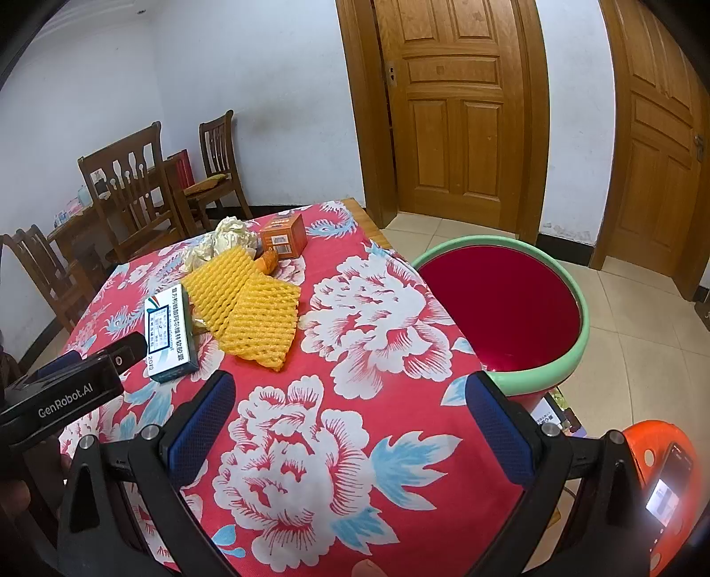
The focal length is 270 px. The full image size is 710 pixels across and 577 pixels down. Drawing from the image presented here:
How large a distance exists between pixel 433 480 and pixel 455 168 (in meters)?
1.612

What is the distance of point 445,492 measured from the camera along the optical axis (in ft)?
0.390

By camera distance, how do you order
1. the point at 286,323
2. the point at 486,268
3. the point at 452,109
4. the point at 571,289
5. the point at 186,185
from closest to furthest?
the point at 286,323 → the point at 571,289 → the point at 486,268 → the point at 452,109 → the point at 186,185

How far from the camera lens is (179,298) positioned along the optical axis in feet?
0.758

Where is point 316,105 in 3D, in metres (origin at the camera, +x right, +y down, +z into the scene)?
(-0.205, -1.069, 1.273)

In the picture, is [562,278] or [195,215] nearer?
[562,278]

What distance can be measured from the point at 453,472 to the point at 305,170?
1749 millimetres

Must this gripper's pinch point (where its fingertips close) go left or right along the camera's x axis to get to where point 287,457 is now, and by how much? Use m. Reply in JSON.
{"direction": "left", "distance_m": 0.043}

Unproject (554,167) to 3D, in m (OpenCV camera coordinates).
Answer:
(0.934, -0.588, 0.902)

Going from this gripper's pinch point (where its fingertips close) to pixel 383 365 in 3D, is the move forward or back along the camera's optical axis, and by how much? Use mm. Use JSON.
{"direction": "forward", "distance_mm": 71}

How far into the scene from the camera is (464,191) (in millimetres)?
1443

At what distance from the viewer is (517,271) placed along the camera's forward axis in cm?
34.4

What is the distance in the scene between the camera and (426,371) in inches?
7.45

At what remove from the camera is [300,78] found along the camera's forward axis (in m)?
1.187

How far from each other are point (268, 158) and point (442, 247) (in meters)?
1.693

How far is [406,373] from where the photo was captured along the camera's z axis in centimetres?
19.0

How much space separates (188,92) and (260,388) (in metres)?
2.533

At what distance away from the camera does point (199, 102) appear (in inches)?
59.92

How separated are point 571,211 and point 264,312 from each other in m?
1.440

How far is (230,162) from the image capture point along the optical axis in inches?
63.69

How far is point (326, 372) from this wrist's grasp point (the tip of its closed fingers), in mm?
78

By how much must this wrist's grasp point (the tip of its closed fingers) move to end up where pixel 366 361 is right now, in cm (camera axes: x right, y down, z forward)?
(0.9, 1.5, 7.5)

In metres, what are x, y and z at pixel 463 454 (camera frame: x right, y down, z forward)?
(0.067, 0.097, 0.135)

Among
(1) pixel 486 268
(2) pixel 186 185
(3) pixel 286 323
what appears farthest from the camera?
(2) pixel 186 185

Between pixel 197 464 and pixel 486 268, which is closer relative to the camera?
pixel 197 464

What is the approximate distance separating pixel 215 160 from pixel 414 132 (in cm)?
143.8

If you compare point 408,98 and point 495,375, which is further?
point 408,98
